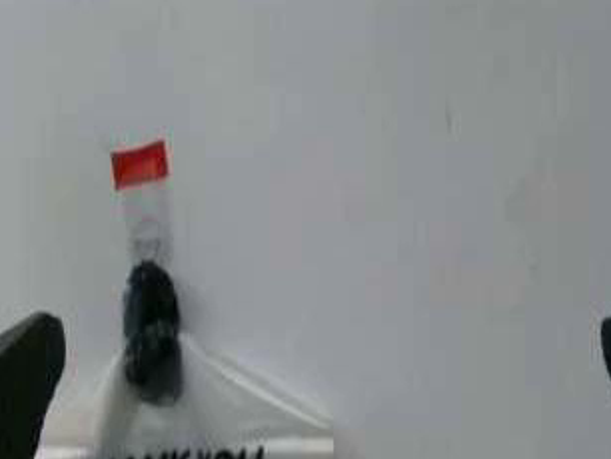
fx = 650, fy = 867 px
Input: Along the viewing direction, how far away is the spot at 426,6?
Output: Around 0.559 m.
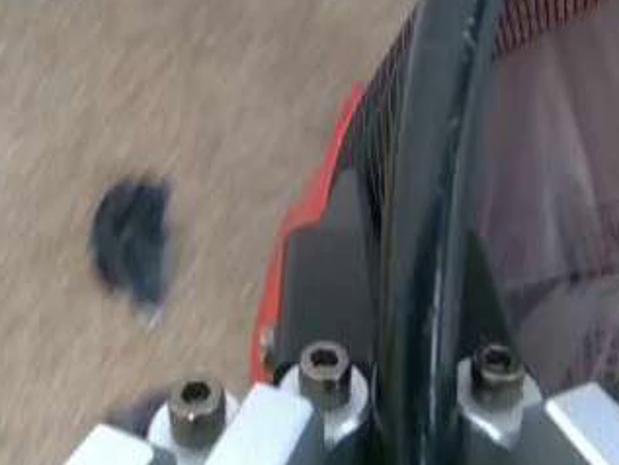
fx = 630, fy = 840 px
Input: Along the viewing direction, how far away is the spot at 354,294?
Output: Around 0.106 m.
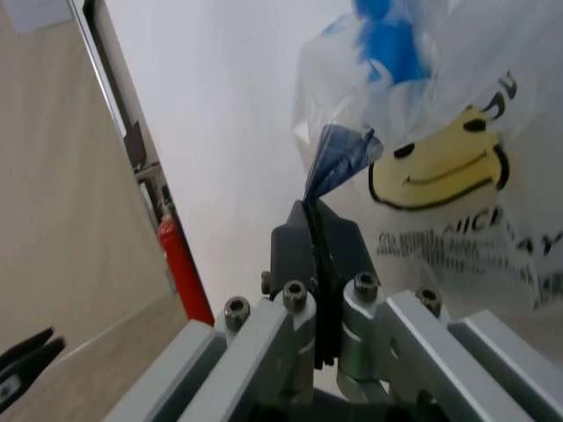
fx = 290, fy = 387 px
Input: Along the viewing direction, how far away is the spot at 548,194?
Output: Around 0.274 m.
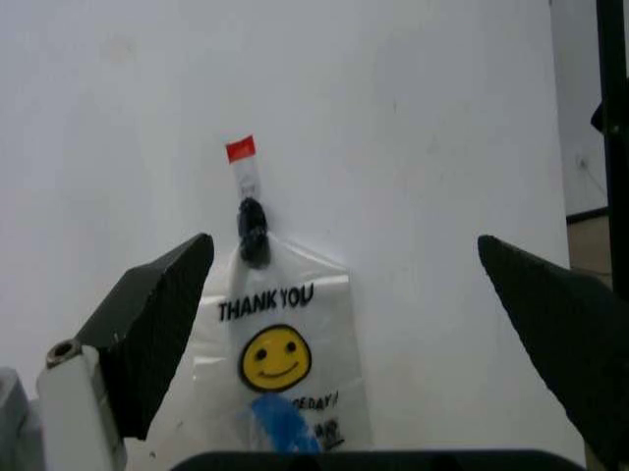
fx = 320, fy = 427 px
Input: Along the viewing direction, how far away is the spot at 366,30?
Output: Around 0.515 m.
